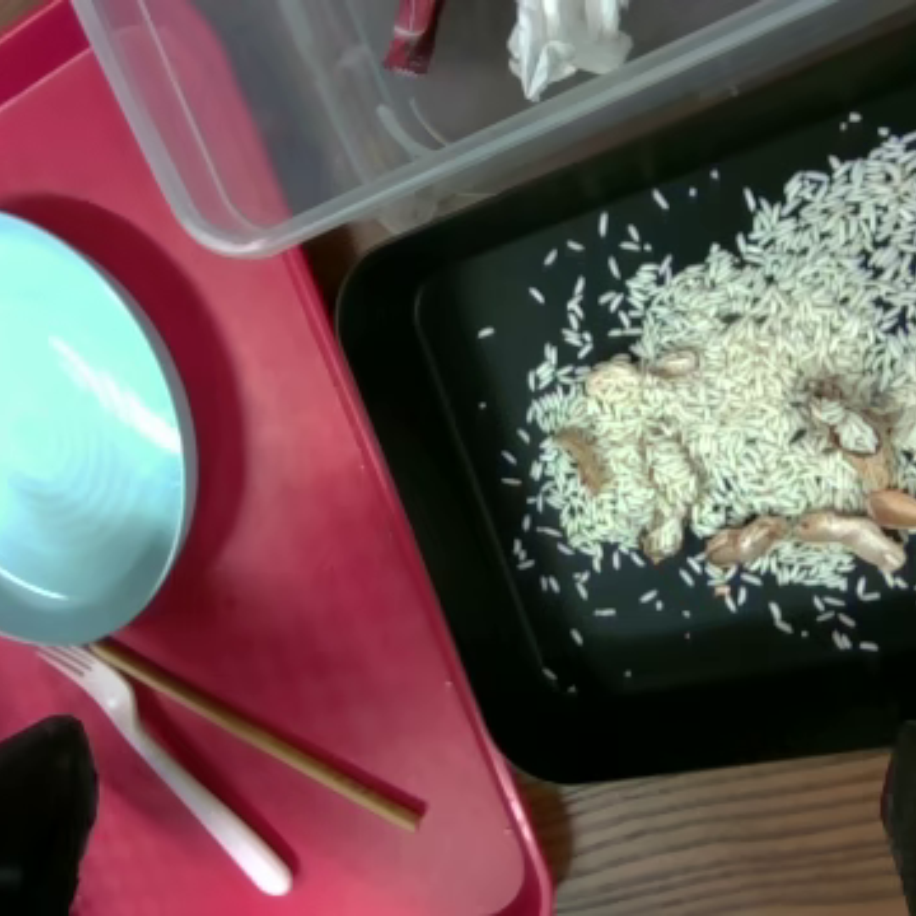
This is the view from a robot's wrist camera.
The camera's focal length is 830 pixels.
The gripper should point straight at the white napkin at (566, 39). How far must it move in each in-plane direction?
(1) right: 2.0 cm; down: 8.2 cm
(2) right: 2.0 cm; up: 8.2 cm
2
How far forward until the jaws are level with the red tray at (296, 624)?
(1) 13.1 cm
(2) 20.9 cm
2
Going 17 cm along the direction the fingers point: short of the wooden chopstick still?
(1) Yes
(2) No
1
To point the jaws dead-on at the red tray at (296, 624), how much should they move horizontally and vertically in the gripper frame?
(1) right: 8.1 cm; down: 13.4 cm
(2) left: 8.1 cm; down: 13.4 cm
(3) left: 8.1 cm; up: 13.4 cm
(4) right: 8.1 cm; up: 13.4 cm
2
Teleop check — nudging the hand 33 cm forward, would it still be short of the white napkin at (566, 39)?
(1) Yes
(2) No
2
